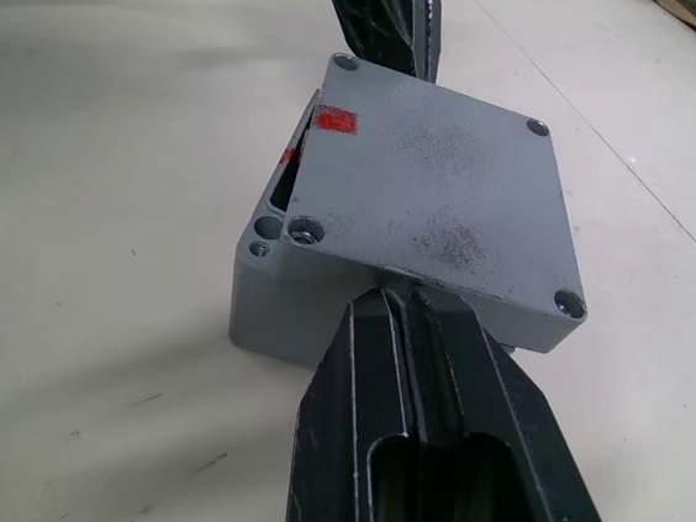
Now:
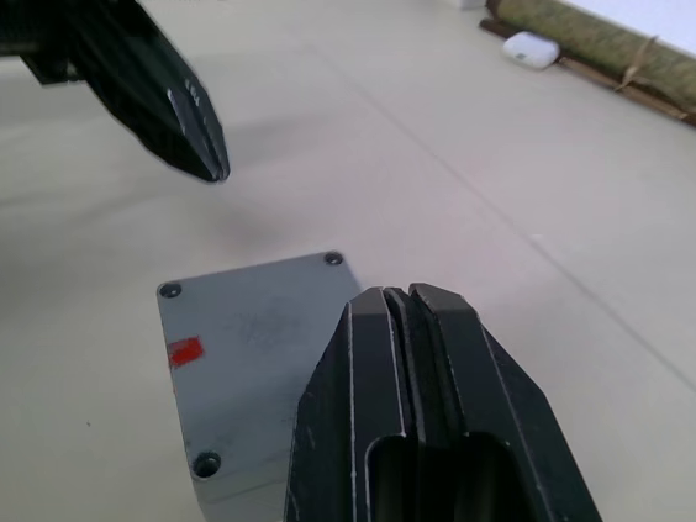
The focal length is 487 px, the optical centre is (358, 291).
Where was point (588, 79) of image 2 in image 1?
[675, 19]
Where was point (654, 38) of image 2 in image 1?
out of view
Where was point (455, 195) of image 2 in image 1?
[549, 100]
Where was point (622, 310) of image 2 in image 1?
out of view
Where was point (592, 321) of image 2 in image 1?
[692, 257]
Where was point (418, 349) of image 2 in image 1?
on the gripper
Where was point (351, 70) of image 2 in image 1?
out of view
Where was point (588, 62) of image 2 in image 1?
out of view
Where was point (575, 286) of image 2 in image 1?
[673, 220]
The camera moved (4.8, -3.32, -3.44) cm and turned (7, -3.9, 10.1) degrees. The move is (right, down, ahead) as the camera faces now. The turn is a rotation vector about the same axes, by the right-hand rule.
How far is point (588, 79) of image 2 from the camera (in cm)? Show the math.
Match in image 1: (675, 19)
Lens distortion: small
Without the rotation = (675, 19) rotated by (-7, 3.9, -10.1) degrees = (654, 31)
Shift in x = 654 - 588 = 66 px
Pixels from centre = 654 - 358 = 296 px
Depth = (focal length × move right - pixels from centre × move ahead) / shift = (487 × 4.8 - 296 × (-3.44)) / 66 = (2337.6 - (-1018.24)) / 66 = 3355.84 / 66 = 50.8 cm
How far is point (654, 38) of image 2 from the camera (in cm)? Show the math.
Match in image 1: out of view, so can't triangulate
Depth by eye ≈ 46.2 cm
